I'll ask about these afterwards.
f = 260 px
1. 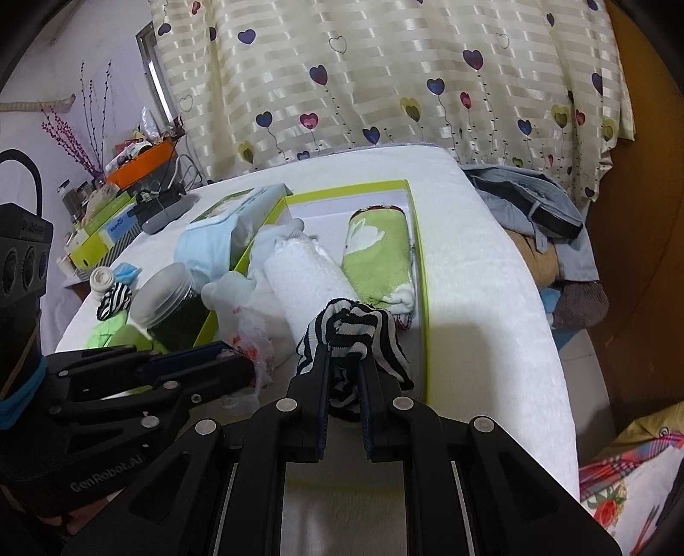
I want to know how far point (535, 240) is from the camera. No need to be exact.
439 mm
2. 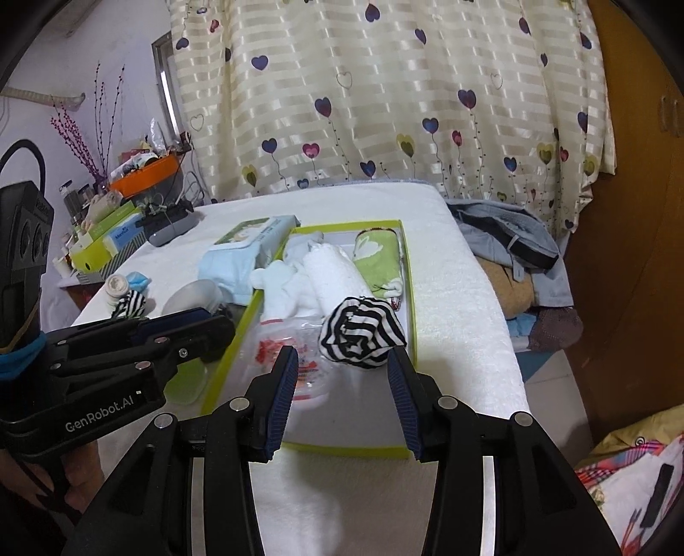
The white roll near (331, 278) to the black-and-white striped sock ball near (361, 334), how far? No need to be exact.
71 mm
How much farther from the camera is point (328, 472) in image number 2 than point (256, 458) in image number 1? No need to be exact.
93 mm
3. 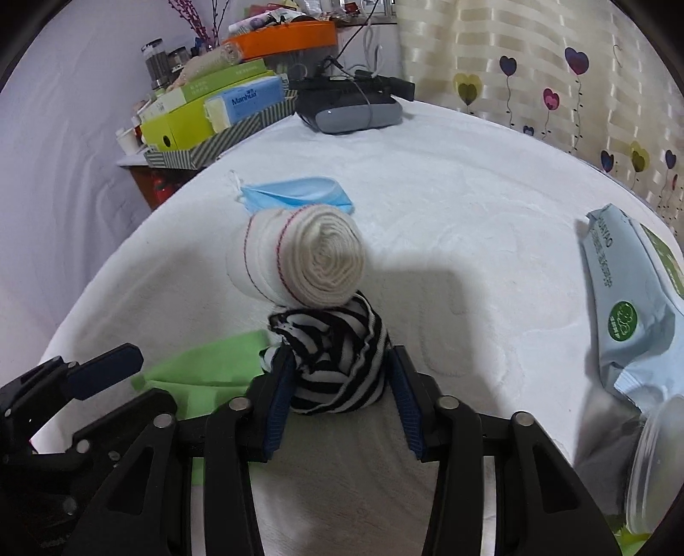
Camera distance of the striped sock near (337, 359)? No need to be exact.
103 mm
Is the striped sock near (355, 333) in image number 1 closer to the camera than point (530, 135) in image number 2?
yes
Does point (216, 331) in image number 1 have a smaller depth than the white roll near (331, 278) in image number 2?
yes
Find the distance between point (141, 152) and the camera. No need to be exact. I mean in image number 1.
616 mm
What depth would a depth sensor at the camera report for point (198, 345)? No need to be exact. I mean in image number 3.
141 mm
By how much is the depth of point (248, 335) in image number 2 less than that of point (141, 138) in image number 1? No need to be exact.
412 mm
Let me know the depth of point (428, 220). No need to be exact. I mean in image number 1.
259 mm
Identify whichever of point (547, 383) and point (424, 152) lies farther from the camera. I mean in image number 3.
point (424, 152)
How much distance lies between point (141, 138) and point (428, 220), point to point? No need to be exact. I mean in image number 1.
1027 mm
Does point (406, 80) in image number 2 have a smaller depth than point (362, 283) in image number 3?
no
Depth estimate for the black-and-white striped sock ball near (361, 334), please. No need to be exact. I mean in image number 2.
182 mm
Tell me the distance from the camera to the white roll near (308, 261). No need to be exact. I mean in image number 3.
99 mm
